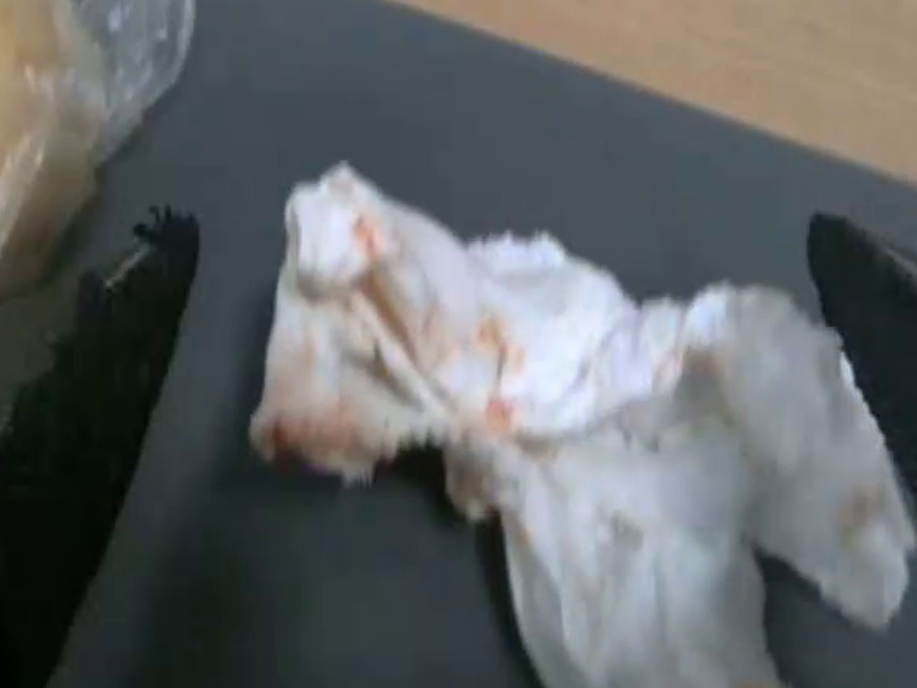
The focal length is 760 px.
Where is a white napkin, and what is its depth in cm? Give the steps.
Position in the image: (651, 444)
Edges: (265, 392), (906, 577)
Size in pixels = √((906 − 265)² + (577 − 392)²) = 667 px
Real size ≈ 9.6 cm
Distance from the camera = focal length × real size ÷ size in pixels = 760 × 9.6 ÷ 667 = 10.9 cm
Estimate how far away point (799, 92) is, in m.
0.195
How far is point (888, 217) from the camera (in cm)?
17.1
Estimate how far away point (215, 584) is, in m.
0.106
